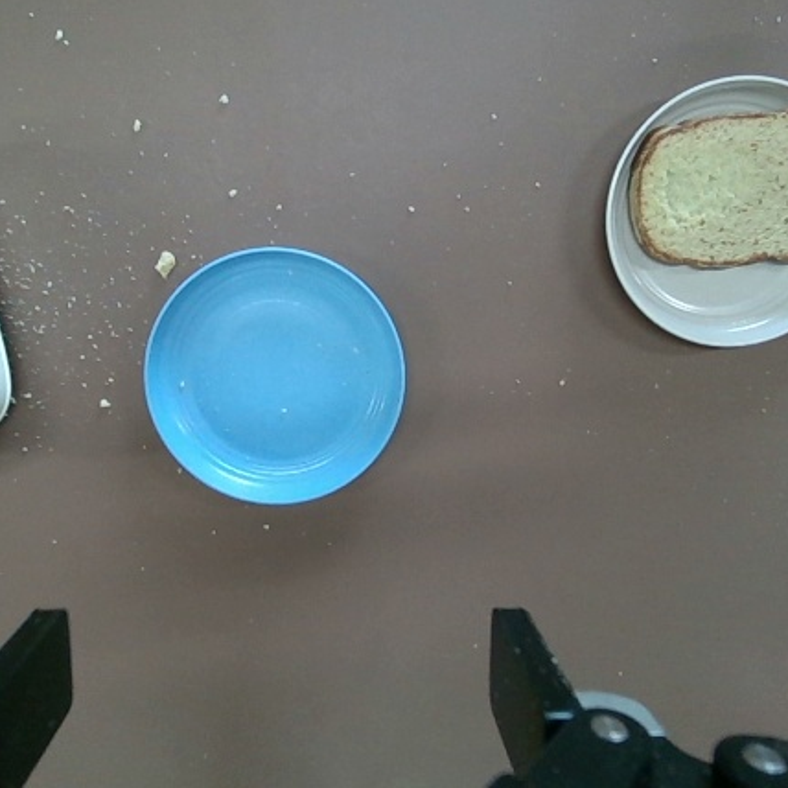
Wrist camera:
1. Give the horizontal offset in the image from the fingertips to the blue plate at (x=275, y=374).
0.032 meters left
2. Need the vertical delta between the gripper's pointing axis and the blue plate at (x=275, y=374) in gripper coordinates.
0.011 meters up
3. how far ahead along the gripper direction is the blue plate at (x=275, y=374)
0.399 meters
